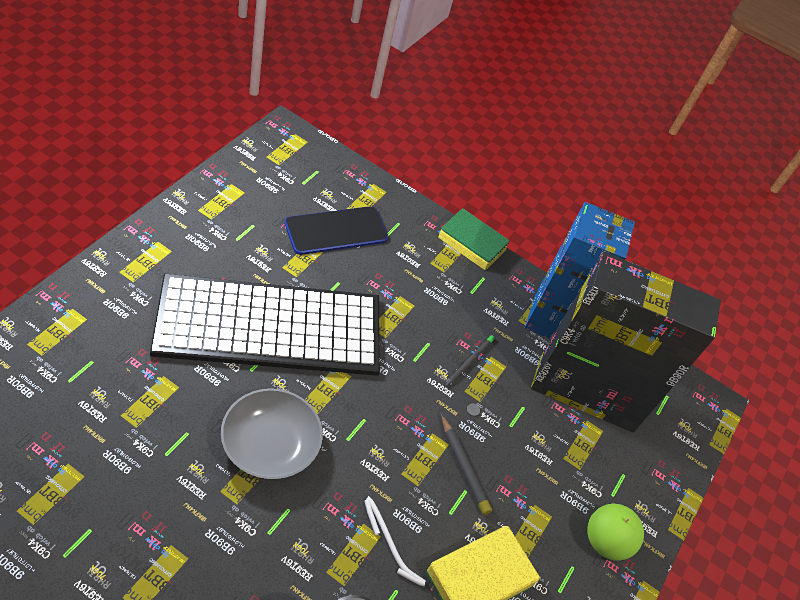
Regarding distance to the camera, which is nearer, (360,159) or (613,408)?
(613,408)

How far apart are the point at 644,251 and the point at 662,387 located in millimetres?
1526

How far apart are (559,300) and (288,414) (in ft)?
1.332

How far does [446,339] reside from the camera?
1.240m

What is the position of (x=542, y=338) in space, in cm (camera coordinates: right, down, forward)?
(20.9, 5.7, 127.6)

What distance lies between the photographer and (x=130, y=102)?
251.9 centimetres

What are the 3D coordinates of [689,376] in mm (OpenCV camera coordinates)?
(429, 113, 1288)

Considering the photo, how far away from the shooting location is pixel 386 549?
103.6 cm

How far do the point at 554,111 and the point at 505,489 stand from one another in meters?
2.006

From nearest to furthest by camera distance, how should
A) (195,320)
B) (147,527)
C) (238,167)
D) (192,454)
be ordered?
(147,527), (192,454), (195,320), (238,167)

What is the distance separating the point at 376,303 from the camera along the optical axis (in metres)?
1.236

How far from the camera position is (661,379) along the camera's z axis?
3.631 ft

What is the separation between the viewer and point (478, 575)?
3.310 ft

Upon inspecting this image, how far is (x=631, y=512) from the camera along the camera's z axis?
1065 millimetres

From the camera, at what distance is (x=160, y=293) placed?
1.176 metres

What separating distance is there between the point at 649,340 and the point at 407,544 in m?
0.385

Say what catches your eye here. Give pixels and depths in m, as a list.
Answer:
- box [625, 342]: 1.081 m
- marker [466, 468]: 1.108 m

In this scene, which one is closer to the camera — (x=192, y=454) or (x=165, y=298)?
(x=192, y=454)
